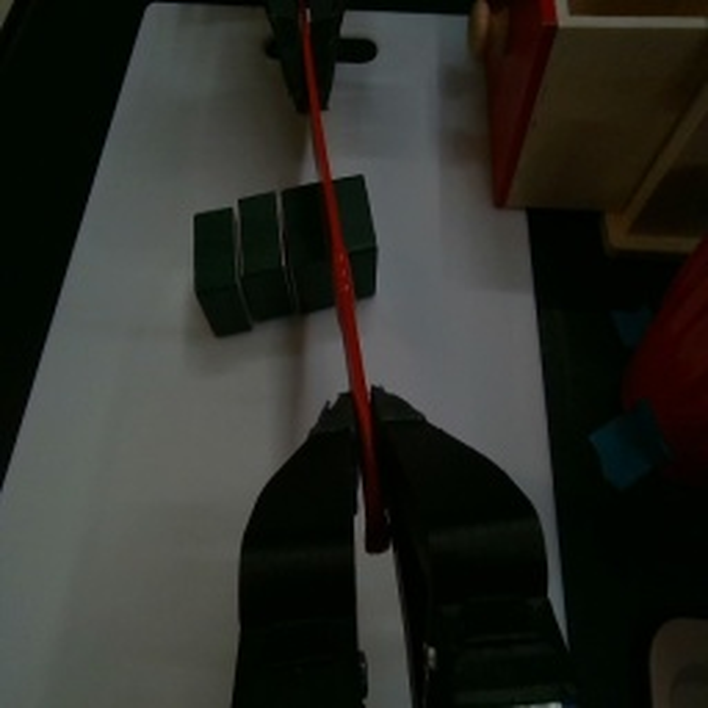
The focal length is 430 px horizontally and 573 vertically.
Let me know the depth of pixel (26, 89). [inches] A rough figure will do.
~12 in.
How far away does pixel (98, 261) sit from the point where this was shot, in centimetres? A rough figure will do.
~26 cm.
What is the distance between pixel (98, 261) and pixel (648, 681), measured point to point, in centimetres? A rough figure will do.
~33 cm.
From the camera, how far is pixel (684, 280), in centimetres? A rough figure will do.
~18 cm.
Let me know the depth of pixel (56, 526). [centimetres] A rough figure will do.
~21 cm.
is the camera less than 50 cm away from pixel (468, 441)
Yes.
